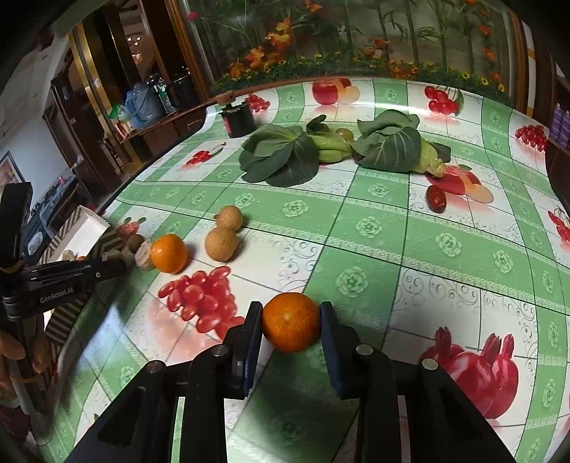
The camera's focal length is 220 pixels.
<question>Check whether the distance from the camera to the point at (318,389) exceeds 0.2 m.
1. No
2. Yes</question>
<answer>1.</answer>
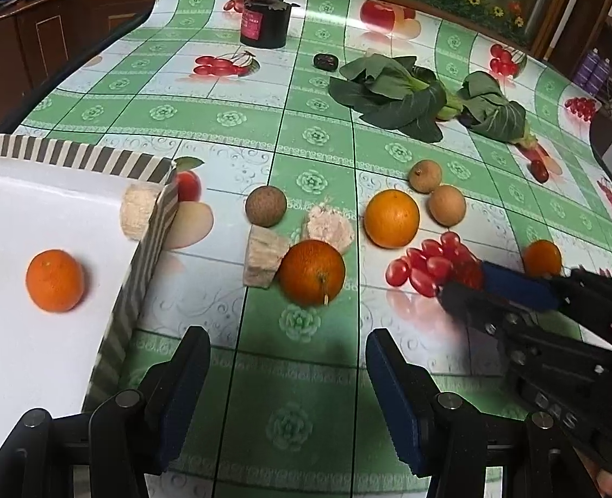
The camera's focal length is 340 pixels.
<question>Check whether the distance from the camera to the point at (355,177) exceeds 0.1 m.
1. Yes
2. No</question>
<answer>1.</answer>
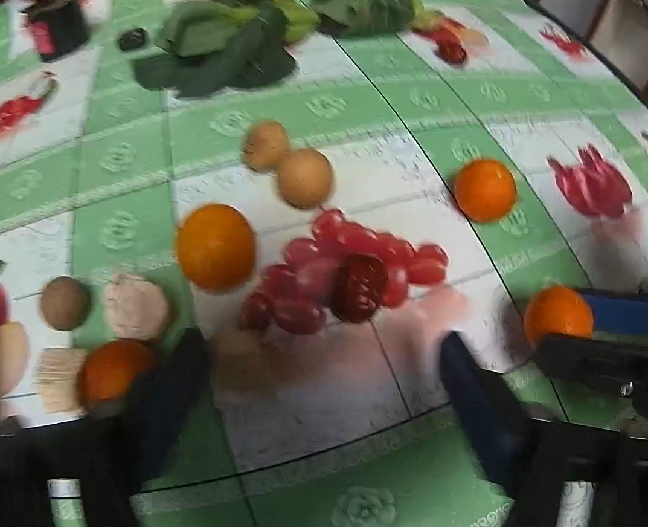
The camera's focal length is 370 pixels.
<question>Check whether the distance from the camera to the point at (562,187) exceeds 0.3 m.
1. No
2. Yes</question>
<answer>1.</answer>
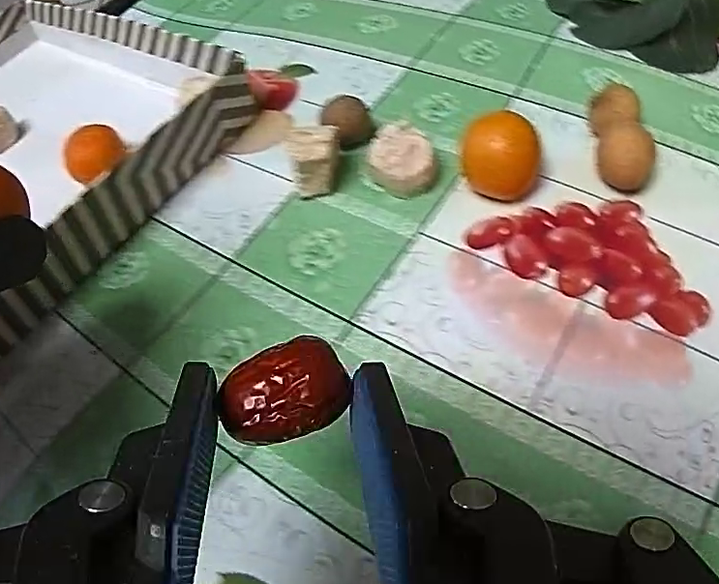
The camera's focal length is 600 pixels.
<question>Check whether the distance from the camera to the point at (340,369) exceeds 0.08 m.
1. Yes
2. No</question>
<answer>1.</answer>
